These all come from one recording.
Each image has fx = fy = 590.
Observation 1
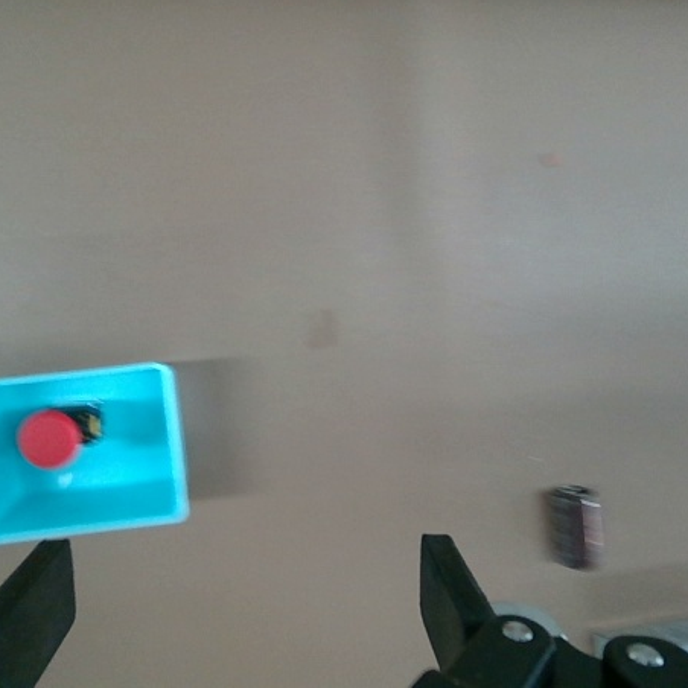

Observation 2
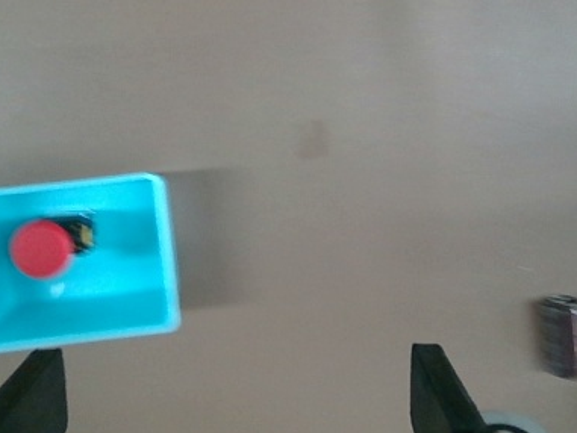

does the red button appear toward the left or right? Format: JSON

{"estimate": "left"}

